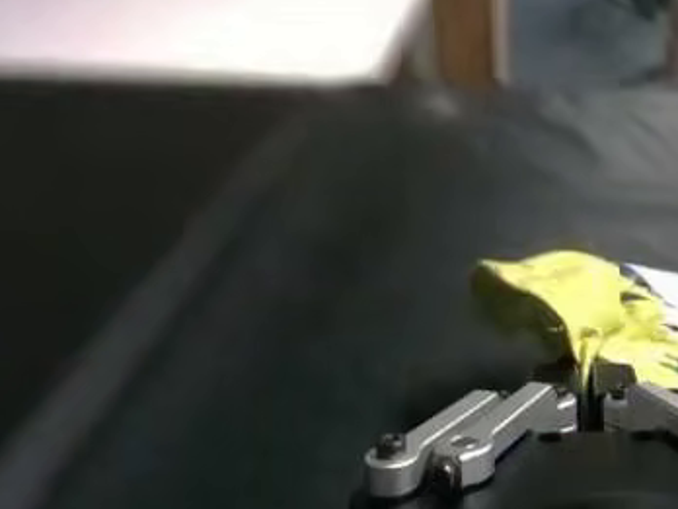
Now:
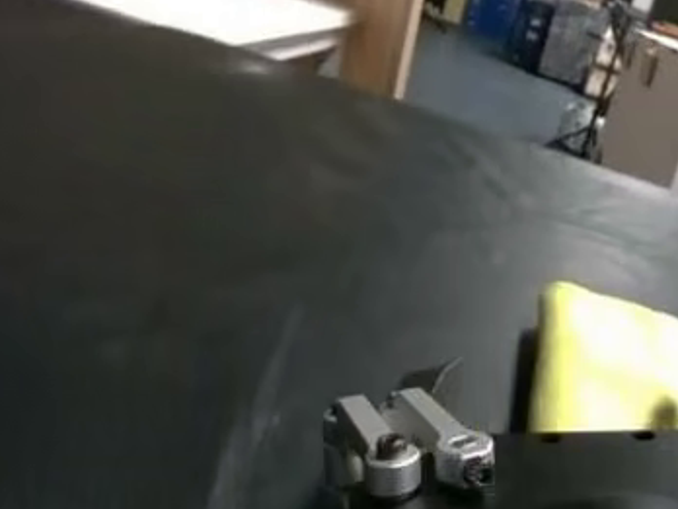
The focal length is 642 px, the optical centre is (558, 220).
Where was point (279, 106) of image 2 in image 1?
[498, 149]
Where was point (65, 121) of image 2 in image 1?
[388, 253]
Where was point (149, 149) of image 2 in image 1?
[463, 258]
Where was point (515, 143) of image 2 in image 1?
out of view
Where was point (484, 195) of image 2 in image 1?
out of view
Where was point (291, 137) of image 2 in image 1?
[534, 186]
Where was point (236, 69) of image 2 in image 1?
[432, 113]
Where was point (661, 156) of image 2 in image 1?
out of view
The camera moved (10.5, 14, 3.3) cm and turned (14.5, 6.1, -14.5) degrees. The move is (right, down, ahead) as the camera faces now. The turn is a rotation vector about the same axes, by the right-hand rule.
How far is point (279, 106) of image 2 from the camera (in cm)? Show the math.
Same point in image 1: (498, 149)
Lens distortion: small
With the camera's turn undone = (498, 149) rotated by (-14.5, -6.1, 14.5) degrees = (428, 289)
Shift in y = 289 - 106 = 183 px
Pixels from centre = 289 - 220 = 69 px
Depth = (focal length * move down - pixels from centre * move ahead) / shift = (642 * 14 - 69 * 3.3) / 183 = (8988 - 227.7) / 183 = 8760.3 / 183 = 47.9 cm
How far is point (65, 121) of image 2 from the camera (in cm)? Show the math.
Same point in image 1: (388, 253)
Lens distortion: small
With the camera's turn undone = (388, 253) rotated by (-14.5, -6.1, 14.5) degrees = (280, 367)
Shift in y = 367 - 121 = 246 px
Pixels from centre = 367 - 220 = 147 px
Depth = (focal length * move down - pixels from centre * move ahead) / shift = (642 * 14 - 147 * 3.3) / 246 = (8988 - 485.1) / 246 = 8502.9 / 246 = 34.6 cm
